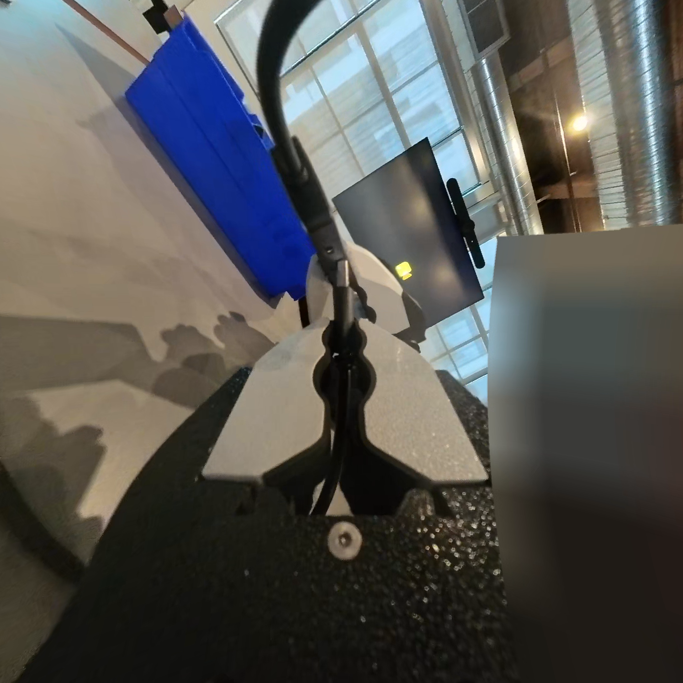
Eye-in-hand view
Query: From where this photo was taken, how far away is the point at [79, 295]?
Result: 0.14m.
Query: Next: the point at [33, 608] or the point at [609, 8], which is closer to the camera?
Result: The point at [33, 608].
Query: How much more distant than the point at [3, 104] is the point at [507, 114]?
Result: 2.79m.
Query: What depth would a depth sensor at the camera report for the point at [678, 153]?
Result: 1.88m.
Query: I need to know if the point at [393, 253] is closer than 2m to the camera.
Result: No.
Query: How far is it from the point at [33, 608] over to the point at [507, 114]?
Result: 4.16m.
